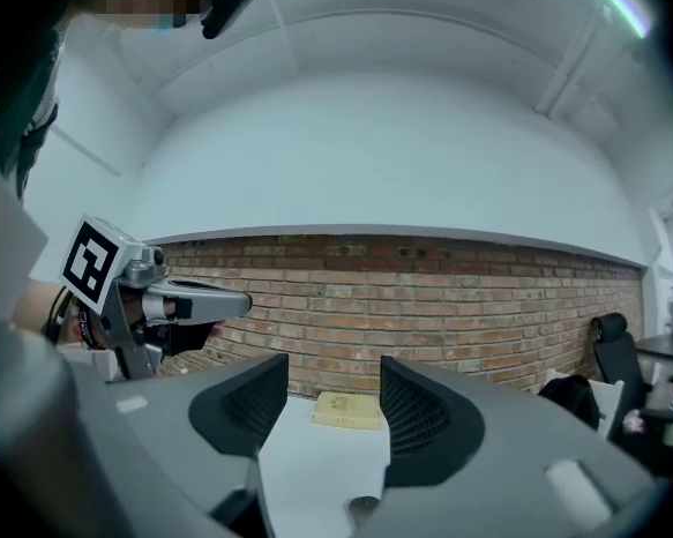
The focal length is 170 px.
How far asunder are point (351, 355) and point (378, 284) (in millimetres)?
294

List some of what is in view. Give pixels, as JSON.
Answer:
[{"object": "mouse", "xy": [364, 509]}]

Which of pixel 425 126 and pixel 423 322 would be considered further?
pixel 425 126

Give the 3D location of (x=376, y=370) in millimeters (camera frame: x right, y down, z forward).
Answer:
(154, 384, 598)

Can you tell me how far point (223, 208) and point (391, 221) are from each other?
739 mm

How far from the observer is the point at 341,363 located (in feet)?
2.05

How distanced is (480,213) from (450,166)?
0.778ft

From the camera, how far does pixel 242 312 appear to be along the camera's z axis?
0.16 m

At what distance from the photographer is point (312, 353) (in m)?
0.65

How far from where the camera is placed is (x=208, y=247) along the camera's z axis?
33.62 inches

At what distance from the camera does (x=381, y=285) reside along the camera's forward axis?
2.213ft

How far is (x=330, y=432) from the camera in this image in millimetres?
404

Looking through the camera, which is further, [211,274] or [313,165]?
[211,274]

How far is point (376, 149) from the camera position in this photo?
0.67 m

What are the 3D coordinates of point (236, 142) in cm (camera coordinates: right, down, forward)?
(-59.5, -75.8, 82.7)

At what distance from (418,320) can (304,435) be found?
0.55 m

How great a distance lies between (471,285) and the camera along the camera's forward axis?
0.62 m

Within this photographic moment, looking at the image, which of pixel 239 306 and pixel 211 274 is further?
pixel 211 274
